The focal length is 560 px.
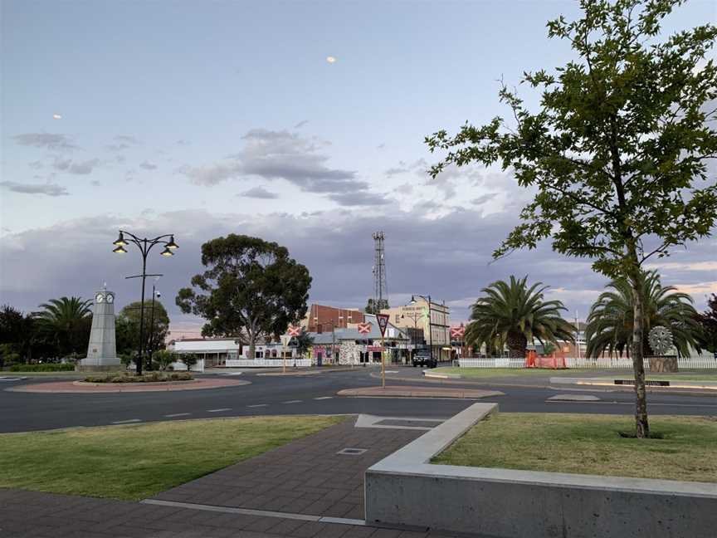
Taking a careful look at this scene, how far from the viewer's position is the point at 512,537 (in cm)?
505

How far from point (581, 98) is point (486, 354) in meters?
67.6

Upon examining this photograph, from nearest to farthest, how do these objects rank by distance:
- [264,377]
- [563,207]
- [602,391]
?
[563,207] < [602,391] < [264,377]

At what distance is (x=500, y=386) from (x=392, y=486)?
2414 centimetres

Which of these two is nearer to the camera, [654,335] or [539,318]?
[654,335]

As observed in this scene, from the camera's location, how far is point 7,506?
250 inches

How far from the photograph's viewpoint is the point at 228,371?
56.6m

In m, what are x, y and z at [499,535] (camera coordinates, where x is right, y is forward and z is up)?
(1.28, 5.10, -2.42)

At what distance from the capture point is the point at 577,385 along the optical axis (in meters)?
27.7

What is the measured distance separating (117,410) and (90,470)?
10527 mm

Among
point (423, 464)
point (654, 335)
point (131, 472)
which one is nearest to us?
point (423, 464)

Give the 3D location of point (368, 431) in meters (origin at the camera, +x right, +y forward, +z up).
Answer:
(0.20, 11.55, -3.33)

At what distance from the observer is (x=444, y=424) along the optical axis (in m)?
9.48

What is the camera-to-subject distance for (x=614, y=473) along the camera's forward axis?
5.93 metres

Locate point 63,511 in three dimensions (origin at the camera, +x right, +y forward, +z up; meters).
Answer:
(-3.21, 6.13, -2.64)

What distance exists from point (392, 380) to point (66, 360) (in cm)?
5679

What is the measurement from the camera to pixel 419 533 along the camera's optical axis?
529 centimetres

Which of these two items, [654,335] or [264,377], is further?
[264,377]

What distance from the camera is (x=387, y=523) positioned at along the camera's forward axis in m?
5.52

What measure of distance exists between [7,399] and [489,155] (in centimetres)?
2215

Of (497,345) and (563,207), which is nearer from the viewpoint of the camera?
(563,207)

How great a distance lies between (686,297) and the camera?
41.3m

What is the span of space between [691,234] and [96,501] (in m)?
8.84
